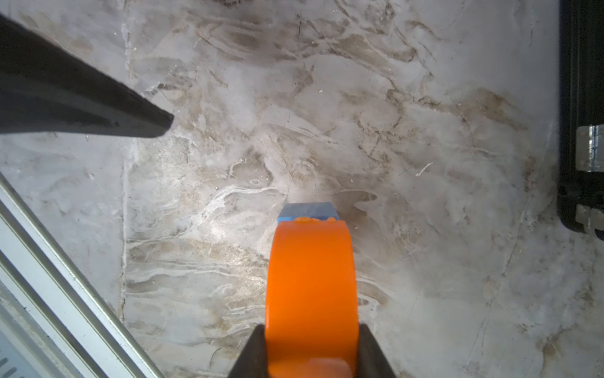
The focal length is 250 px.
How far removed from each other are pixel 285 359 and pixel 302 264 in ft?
0.098

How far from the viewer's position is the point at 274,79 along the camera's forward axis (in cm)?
21.2

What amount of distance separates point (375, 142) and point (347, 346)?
16.7cm

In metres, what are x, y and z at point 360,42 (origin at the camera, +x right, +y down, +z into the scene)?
(0.049, -0.113, 0.207)

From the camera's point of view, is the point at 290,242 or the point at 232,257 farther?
the point at 232,257

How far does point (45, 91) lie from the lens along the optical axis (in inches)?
2.62

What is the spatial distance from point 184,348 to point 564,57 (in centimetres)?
41.0

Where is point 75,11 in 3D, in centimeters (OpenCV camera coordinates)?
(-18.0, -13.1, 21.1)

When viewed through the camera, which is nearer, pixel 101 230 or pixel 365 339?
pixel 365 339

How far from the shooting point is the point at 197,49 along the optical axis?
0.211 meters

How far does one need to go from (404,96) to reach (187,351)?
29.7cm

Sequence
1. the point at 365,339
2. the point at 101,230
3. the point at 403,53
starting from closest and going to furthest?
the point at 365,339
the point at 403,53
the point at 101,230

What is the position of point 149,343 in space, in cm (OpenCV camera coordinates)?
(-14.6, 13.8, 24.0)

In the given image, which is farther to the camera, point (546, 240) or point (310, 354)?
point (546, 240)

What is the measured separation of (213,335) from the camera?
0.238 meters

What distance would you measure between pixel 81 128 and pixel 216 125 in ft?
0.430

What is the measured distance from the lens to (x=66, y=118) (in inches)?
3.30

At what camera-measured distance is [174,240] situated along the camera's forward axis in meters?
0.229

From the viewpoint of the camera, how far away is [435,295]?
0.749ft

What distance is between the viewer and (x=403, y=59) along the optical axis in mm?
207

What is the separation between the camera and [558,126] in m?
0.209

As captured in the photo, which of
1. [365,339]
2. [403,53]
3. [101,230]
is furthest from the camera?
[101,230]

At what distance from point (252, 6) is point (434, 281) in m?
0.274
